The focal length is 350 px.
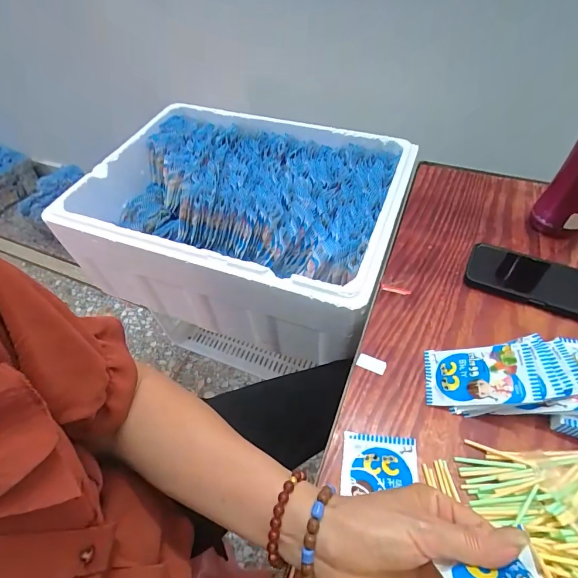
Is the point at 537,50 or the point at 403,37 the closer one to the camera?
the point at 403,37

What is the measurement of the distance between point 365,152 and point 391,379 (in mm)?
475

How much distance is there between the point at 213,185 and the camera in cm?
67.7

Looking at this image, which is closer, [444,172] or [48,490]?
[48,490]

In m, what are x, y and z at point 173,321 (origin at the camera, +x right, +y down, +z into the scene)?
(-0.380, 0.107, 1.148)

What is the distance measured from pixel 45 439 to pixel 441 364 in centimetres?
36.9

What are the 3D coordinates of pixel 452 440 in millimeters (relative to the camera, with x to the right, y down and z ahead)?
(166, 154, 353)

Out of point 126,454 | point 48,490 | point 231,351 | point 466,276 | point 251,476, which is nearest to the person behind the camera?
point 48,490

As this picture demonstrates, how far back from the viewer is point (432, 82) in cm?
58.2

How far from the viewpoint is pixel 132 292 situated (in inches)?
27.26

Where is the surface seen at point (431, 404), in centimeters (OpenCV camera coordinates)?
(15.3, 12.4, 37.5)

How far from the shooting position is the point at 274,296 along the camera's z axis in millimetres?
504

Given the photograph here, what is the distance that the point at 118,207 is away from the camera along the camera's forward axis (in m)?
0.736

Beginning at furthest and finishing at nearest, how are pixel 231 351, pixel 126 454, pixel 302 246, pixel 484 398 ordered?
pixel 231 351 > pixel 302 246 > pixel 484 398 > pixel 126 454

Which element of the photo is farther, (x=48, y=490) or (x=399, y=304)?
(x=399, y=304)

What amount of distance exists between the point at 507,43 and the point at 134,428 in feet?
2.546

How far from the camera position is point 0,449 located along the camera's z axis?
0.604 ft

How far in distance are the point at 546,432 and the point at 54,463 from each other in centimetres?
42.8

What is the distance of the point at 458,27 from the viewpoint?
479mm

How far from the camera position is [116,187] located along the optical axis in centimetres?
71.2

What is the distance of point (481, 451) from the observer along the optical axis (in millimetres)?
344

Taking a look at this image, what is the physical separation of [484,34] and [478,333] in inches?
18.14

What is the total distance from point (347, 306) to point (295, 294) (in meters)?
0.073
